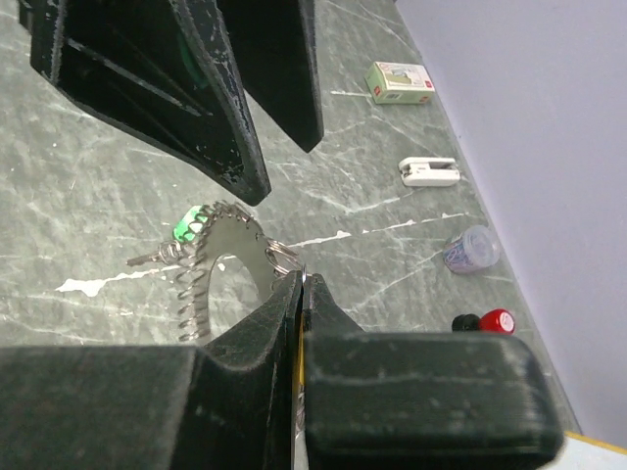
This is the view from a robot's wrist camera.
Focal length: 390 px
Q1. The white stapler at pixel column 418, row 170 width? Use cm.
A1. 4.3

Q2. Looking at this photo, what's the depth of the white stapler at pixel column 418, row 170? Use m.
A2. 0.569

